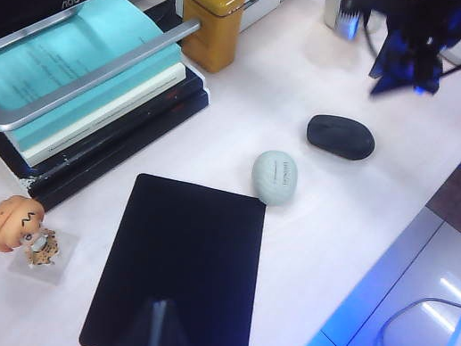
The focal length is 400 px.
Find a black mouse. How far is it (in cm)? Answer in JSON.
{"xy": [338, 135], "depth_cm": 58.9}
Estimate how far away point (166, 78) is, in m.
0.58
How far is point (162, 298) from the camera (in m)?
0.47
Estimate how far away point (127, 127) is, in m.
0.55
